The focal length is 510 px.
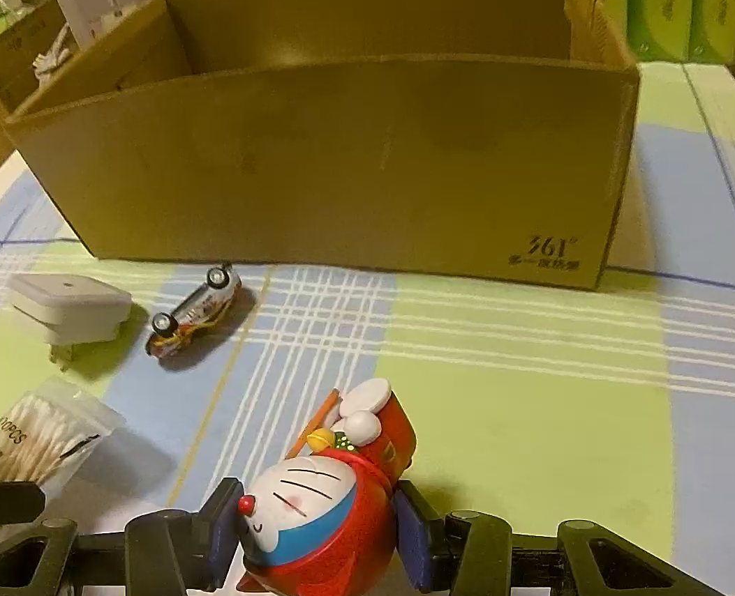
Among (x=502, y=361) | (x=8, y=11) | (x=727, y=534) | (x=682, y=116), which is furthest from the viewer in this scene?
(x=8, y=11)

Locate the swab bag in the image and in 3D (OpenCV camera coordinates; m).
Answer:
(47, 436), at (-0.141, 0.058, 0.193)

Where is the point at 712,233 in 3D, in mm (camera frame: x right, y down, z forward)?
(222, -49, 282)

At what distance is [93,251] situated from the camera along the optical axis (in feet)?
1.091

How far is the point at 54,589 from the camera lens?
0.185 feet

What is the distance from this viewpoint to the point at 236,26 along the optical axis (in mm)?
392

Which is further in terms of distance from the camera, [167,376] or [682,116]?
[682,116]

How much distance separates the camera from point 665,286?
0.260m

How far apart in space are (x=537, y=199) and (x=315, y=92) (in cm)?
10.8

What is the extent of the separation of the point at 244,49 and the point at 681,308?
1.262 feet

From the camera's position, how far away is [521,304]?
265 millimetres

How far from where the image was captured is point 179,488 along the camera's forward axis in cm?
21.9

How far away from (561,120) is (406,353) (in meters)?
0.131

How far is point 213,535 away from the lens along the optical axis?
9.5cm

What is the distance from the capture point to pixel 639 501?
18.8 cm

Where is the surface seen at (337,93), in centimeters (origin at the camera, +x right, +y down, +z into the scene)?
(-1.1, -8.6, 20.5)

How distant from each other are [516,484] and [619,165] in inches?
5.59

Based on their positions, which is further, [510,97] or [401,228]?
[401,228]
